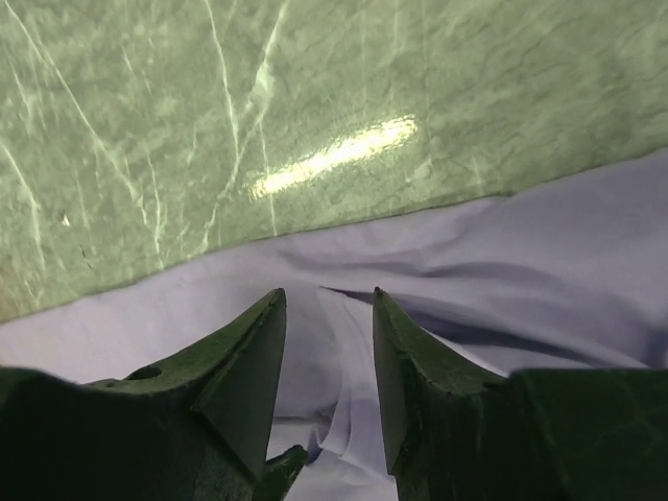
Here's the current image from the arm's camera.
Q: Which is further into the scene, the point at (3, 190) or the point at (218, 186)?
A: the point at (3, 190)
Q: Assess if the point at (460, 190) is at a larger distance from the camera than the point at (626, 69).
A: yes
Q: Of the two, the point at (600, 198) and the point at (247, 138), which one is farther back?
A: the point at (247, 138)
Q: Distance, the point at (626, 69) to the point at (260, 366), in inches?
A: 7.1in
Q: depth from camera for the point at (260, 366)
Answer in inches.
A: 4.1in
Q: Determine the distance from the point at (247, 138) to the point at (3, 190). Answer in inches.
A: 11.0in
